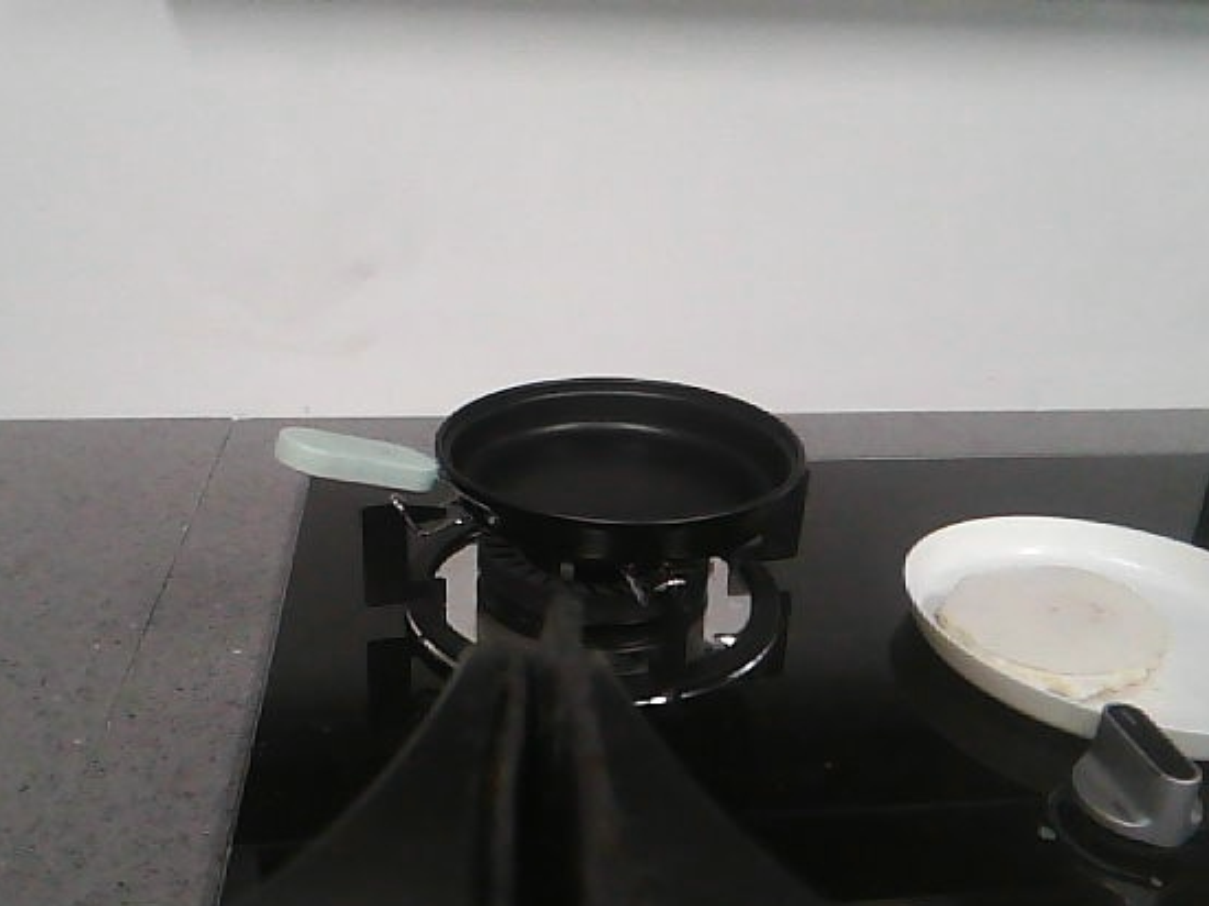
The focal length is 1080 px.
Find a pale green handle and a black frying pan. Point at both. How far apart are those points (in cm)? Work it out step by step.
Pale green handle: at (330, 456), depth: about 39.6 cm
Black frying pan: at (618, 471), depth: about 53.3 cm
Difference across the image: about 11.5 cm
Depth difference = 53.3 - 39.6 = 13.7 cm
Total distance = sqrt(difference across the image^2 + depth difference^2) = sqrt(11.5^2 + 13.7^2) = 17.9 cm
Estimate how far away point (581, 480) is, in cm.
52.6
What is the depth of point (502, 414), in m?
0.539
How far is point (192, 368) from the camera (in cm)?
73.3
